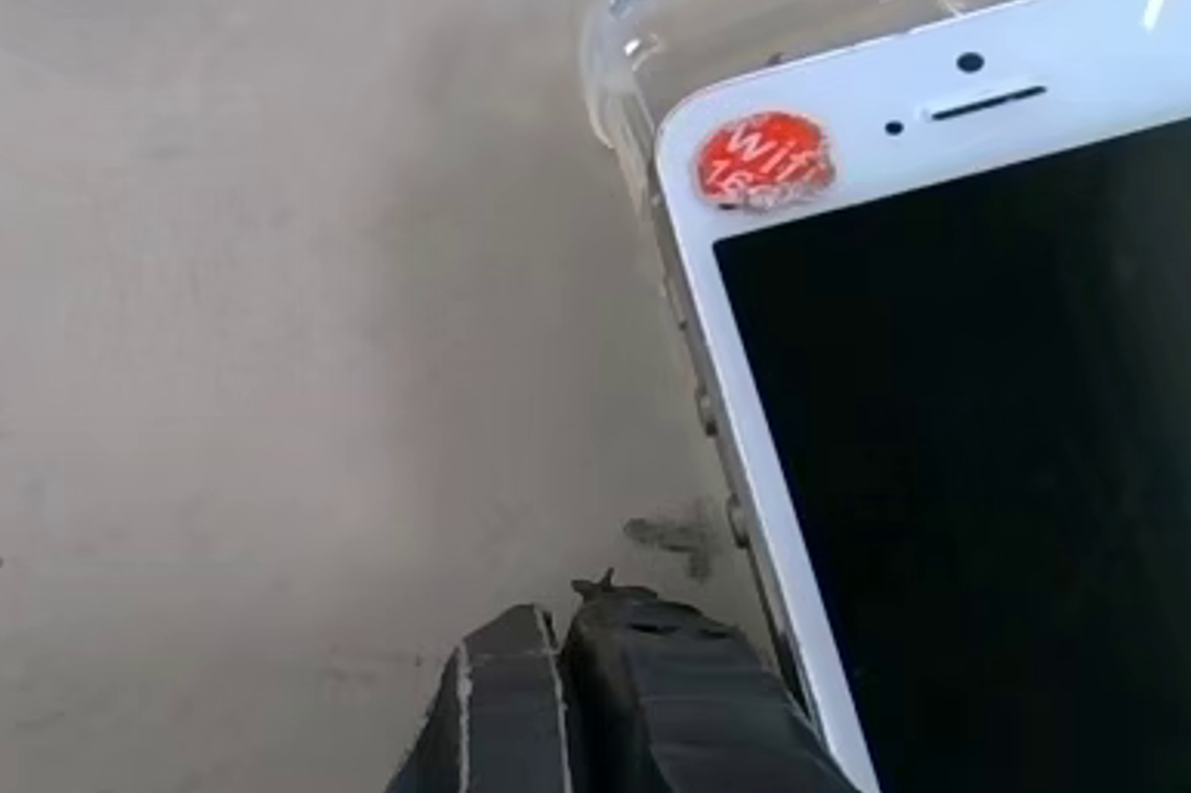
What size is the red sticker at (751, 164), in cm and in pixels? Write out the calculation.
True size ≈ 1.1 cm
Edge pixels: (699, 182), (825, 140)
Size in pixels = sqrt((825 - 699)^2 + (182 - 140)^2) = 133 px
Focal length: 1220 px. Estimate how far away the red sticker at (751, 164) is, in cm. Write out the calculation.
Distance = focal length * true size / size in pixels = 1220 * 1.1 / 133 = 10.1 cm
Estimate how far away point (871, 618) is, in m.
0.091
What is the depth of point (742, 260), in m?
0.102
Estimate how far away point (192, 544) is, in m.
0.111
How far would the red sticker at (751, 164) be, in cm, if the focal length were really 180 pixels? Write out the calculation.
Distance = focal length * true size / size in pixels = 180 * 1.1 / 133 = 1.5 cm
